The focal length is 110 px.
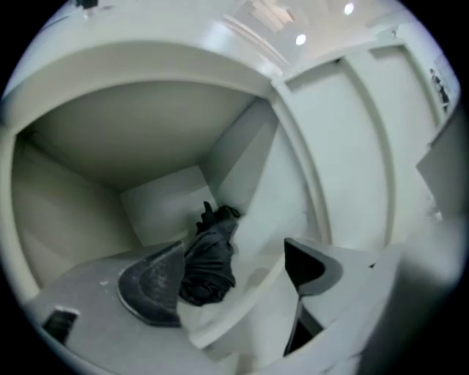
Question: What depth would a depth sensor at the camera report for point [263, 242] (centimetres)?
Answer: 31.3

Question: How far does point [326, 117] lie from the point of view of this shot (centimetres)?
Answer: 9.5

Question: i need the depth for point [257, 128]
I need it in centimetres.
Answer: 19.0

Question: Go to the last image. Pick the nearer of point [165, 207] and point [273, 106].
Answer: point [273, 106]

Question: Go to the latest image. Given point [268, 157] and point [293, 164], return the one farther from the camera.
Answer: point [268, 157]

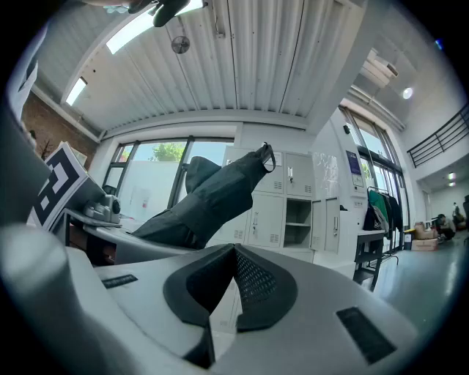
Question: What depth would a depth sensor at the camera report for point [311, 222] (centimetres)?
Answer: 81.7

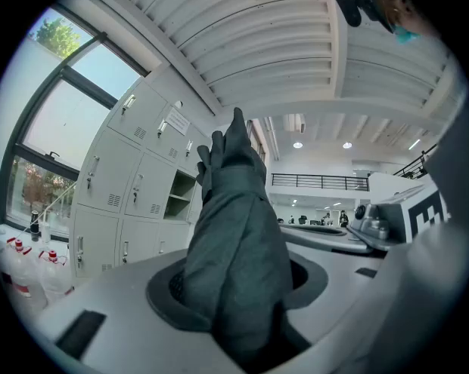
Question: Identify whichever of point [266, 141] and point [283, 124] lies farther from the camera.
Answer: point [266, 141]

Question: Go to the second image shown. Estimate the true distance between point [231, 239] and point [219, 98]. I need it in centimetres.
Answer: 196.4

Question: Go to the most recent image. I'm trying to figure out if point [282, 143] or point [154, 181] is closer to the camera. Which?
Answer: point [154, 181]

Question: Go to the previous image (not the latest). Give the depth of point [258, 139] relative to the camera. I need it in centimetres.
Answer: 160.1

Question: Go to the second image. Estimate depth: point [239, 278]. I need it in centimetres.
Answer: 8.9

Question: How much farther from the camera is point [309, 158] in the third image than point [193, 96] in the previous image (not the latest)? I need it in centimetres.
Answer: 439.6

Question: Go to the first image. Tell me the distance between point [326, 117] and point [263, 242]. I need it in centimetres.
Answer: 33.6

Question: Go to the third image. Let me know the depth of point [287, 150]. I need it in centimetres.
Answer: 641.7

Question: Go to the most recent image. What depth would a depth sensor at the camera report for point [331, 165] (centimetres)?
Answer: 525.8

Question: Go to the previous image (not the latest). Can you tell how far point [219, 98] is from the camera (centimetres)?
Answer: 149.8

